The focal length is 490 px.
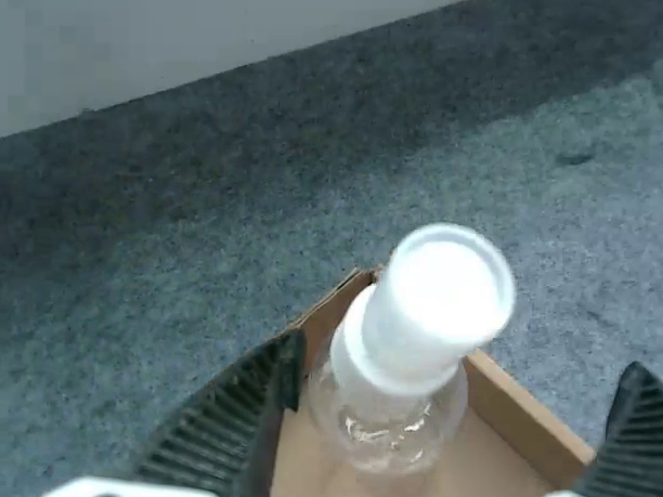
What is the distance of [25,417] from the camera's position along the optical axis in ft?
0.727

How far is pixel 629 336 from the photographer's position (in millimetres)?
201

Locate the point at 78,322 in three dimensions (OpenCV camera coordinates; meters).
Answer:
(-0.121, 0.035, 0.240)

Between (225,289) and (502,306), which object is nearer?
(502,306)

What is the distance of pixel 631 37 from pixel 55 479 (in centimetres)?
36.6

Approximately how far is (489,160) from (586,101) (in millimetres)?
66

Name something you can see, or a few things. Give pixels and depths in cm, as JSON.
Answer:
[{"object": "capped bottle", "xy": [407, 361], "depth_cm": 7.2}]

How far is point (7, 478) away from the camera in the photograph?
21.1cm

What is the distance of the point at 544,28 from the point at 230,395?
28.6 cm

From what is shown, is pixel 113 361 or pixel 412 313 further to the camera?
pixel 113 361

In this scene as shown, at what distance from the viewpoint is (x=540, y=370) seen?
20.0 cm

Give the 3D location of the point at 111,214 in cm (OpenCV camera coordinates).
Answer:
(-11.7, -1.8, 26.6)

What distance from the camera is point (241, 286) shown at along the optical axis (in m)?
0.237

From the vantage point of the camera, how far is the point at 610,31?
0.279 meters

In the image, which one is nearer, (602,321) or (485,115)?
(602,321)

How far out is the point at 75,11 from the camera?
0.249m

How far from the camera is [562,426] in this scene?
15.2 centimetres

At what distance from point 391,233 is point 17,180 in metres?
0.215
